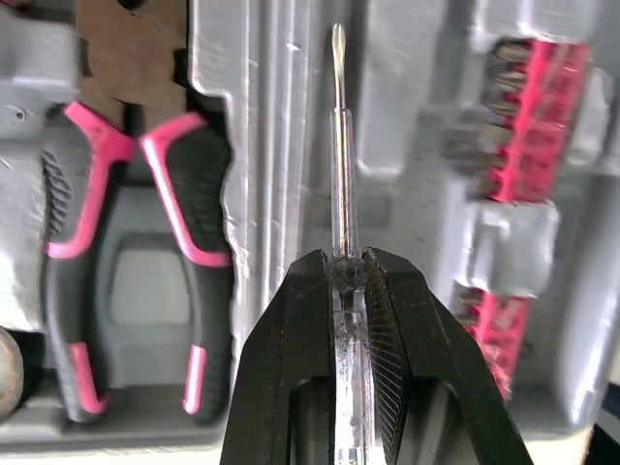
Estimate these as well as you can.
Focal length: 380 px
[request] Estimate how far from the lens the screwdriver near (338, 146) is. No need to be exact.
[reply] Roughly 0.10 meters.
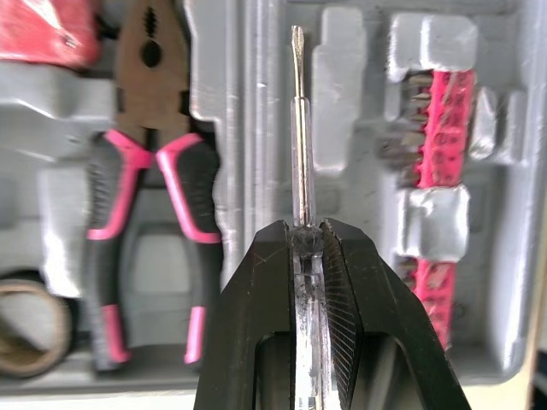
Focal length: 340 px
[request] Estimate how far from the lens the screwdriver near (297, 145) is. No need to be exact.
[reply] Roughly 0.10 meters.
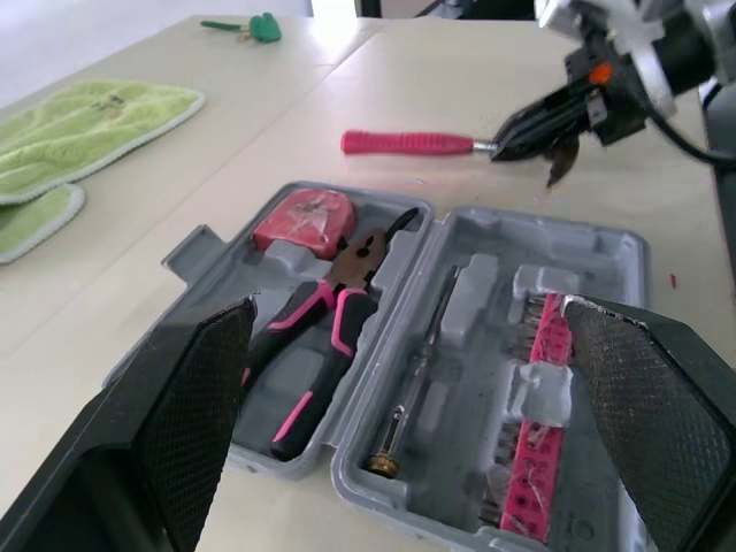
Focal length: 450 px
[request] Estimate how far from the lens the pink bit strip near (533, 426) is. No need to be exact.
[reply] Roughly 0.19 meters.
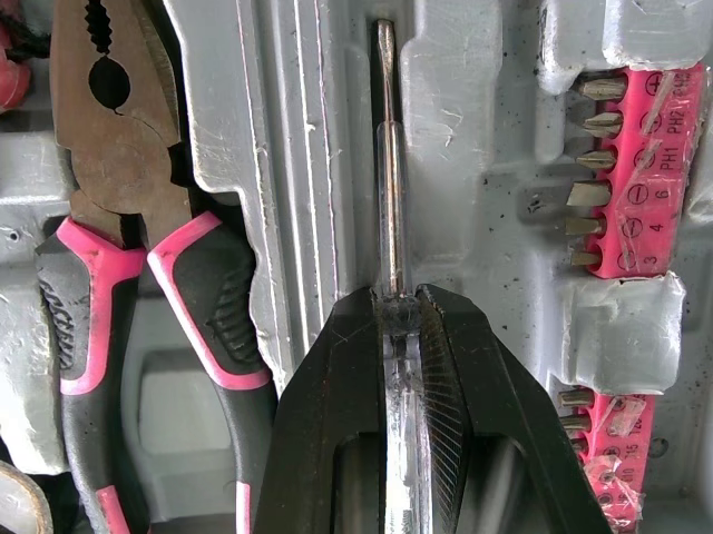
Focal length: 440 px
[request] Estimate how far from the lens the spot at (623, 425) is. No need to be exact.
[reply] Roughly 0.11 meters.
